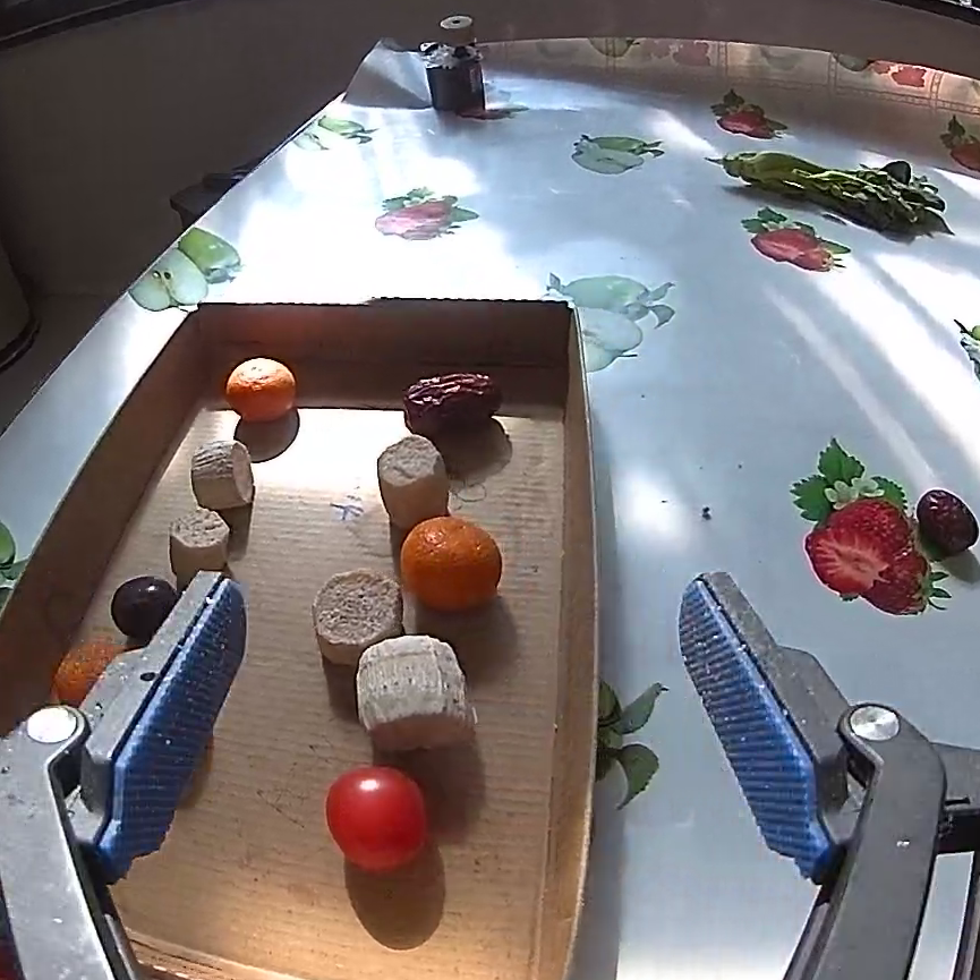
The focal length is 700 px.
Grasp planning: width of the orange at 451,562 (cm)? About 3.5 centimetres.
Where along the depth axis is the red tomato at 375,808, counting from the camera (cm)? About 16.7 centimetres.
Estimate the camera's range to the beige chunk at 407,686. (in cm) About 19.2 centimetres.
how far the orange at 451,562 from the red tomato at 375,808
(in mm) About 88 millimetres.
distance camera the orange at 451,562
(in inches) About 9.1 inches.
